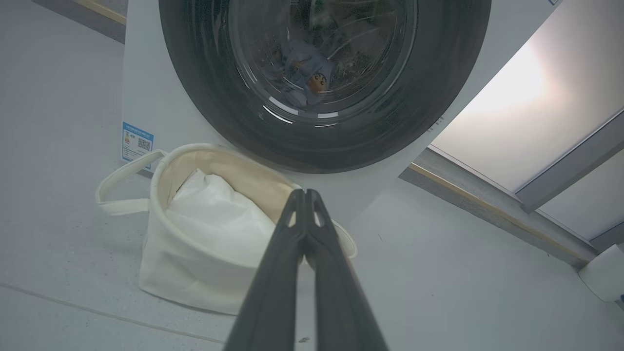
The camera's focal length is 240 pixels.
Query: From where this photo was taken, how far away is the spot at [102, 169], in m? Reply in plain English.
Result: Its depth is about 0.584 m.
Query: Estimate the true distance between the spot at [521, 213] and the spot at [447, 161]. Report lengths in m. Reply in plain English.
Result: Estimated: 0.776 m.
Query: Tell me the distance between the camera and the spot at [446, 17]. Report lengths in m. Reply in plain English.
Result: 0.345 m.
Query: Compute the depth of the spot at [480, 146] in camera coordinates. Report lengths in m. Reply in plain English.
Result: 1.660 m or so.
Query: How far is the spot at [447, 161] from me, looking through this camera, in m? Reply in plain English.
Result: About 1.581 m from the camera.
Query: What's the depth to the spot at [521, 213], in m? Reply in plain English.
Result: Around 1.728 m.
